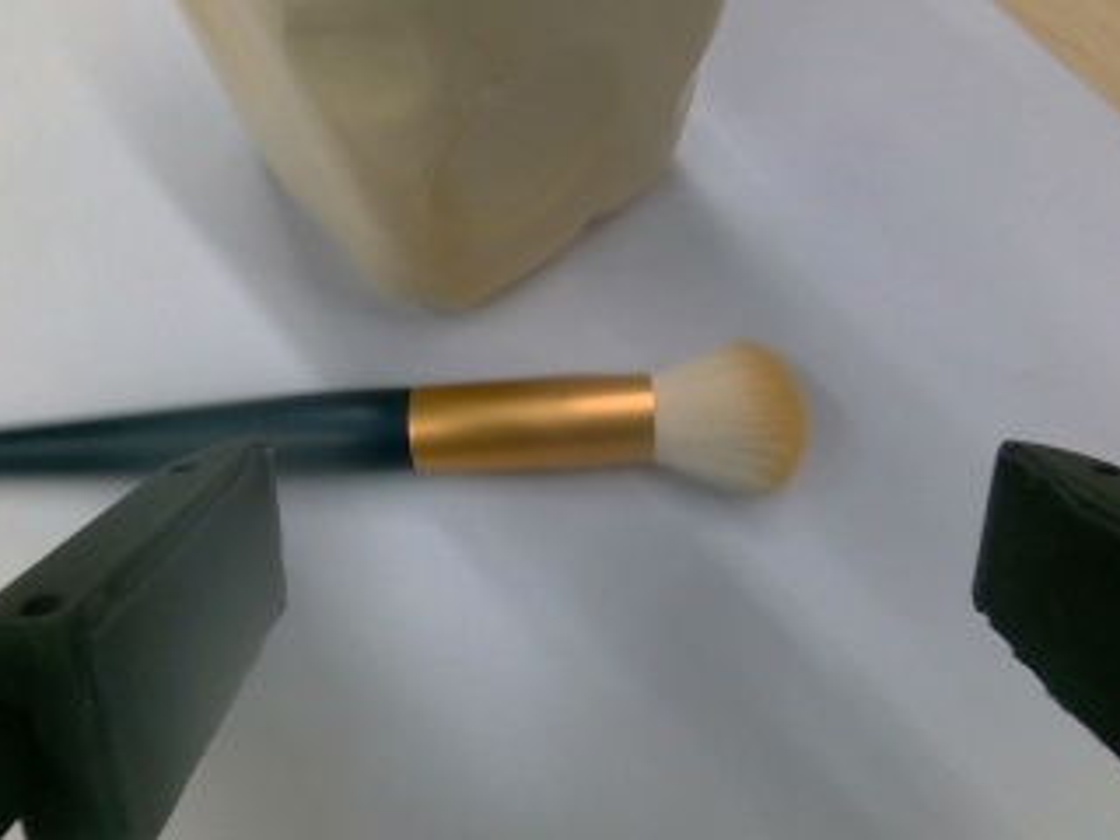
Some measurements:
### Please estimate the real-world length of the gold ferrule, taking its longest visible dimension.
45mm.

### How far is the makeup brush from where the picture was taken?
138mm.

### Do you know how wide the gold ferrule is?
16mm.

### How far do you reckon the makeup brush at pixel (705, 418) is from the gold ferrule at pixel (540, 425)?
30mm.

